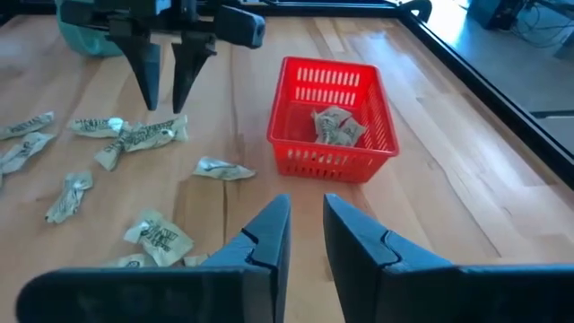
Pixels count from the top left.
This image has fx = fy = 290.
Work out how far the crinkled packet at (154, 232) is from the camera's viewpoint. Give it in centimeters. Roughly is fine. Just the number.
23
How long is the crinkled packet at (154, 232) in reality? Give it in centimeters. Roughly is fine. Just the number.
5
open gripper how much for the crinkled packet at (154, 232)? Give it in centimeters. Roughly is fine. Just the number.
3
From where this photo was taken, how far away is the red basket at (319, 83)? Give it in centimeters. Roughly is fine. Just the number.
36
